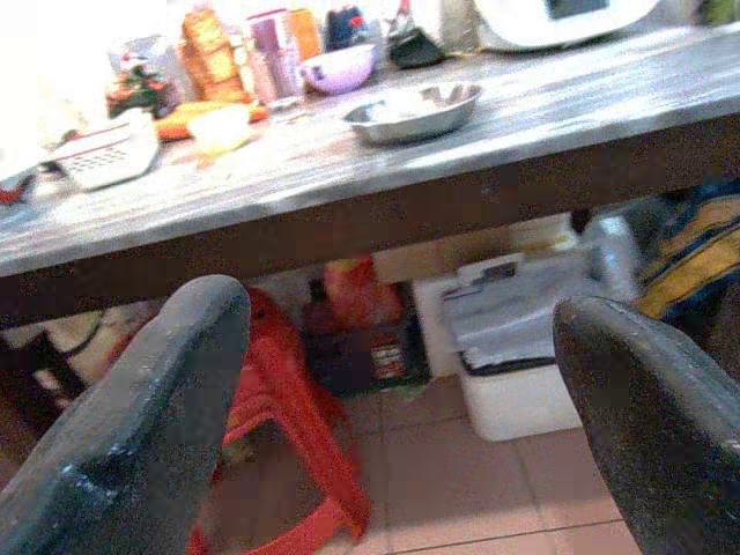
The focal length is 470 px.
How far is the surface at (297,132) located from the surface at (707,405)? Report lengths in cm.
64.0

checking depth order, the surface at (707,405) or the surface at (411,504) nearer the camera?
surface at (707,405)

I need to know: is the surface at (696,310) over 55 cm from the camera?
yes

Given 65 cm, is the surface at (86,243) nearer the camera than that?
yes

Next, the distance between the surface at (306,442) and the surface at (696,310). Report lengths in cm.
77.8

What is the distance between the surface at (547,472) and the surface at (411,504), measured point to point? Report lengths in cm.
27.1

